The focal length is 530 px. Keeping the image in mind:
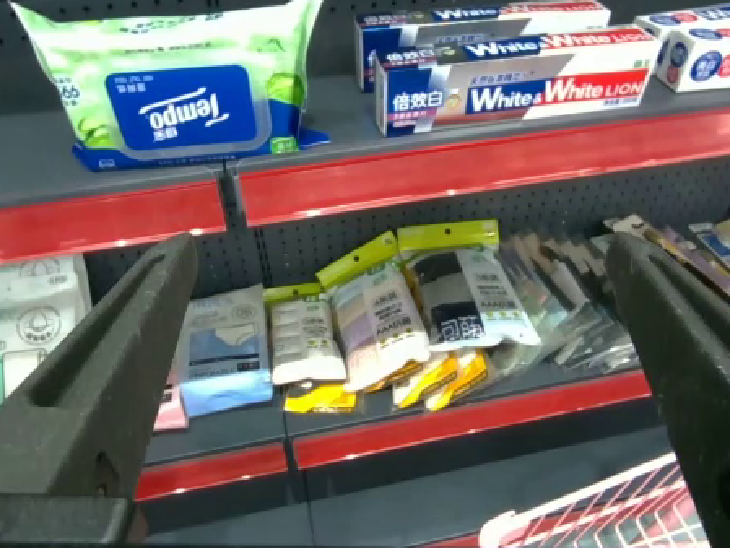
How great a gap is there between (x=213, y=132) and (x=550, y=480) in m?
0.90

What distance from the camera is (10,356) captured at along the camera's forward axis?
0.68 meters

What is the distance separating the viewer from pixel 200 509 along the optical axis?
851 millimetres

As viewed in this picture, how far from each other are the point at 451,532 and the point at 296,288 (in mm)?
513

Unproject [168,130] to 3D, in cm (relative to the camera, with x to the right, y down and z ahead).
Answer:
(-14.4, -10.4, 38.6)

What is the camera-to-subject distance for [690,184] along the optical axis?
940 millimetres

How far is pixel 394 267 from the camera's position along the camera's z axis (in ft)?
2.61

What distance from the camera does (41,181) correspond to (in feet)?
1.31

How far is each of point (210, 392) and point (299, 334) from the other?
14.2 cm

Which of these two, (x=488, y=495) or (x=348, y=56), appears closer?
(x=348, y=56)

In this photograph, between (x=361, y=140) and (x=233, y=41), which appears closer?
(x=233, y=41)

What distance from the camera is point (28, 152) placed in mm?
431

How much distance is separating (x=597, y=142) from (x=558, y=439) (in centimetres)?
74.0

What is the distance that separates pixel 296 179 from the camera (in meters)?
0.41

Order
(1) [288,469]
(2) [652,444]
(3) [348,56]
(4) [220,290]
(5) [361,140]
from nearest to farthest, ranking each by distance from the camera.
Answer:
(5) [361,140]
(3) [348,56]
(1) [288,469]
(4) [220,290]
(2) [652,444]

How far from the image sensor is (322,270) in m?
0.83

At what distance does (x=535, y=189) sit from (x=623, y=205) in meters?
0.19

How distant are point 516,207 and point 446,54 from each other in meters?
0.51

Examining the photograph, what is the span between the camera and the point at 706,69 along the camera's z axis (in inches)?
18.57

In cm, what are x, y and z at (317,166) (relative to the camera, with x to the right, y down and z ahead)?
(-3.8, -8.2, 41.2)

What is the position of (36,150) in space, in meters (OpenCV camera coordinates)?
(-0.270, -0.101, 0.433)

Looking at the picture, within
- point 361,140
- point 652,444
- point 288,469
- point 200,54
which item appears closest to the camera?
point 200,54

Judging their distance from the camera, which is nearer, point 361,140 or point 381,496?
point 361,140
